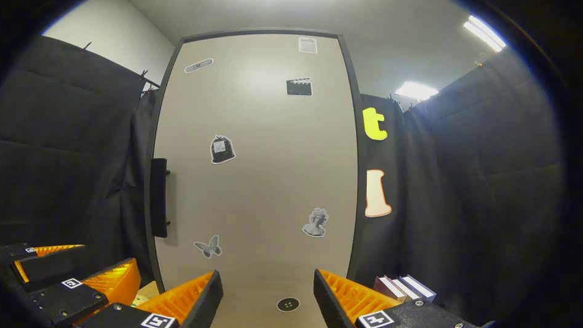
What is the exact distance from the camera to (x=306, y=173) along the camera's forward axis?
0.30 m

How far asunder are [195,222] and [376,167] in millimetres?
1079

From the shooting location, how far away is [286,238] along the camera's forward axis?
0.934 feet

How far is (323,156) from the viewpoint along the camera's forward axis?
30.0 cm

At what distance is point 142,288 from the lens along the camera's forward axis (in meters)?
0.42

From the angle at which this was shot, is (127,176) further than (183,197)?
Yes

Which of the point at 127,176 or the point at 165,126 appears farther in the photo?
the point at 127,176

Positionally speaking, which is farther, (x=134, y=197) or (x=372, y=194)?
(x=372, y=194)

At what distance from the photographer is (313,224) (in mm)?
288

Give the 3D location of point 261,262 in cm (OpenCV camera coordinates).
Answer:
(-4.5, 18.0, 27.9)

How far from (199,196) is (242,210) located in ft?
0.25

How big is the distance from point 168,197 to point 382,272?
1038 mm

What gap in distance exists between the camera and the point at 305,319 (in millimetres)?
266

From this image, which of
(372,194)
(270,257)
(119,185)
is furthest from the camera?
(372,194)

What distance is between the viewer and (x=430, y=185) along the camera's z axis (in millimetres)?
704

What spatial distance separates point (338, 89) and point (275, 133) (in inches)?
5.74

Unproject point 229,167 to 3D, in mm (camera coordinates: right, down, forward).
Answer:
(-95, 4, 295)

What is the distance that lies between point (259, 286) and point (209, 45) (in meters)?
0.55

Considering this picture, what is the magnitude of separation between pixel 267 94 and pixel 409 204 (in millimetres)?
859

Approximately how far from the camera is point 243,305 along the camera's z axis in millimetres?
265

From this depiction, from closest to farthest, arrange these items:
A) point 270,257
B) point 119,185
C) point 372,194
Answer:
point 270,257 < point 119,185 < point 372,194

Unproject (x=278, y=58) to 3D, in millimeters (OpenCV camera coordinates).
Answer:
(-17, -228, 323)

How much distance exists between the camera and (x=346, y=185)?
29.5 centimetres
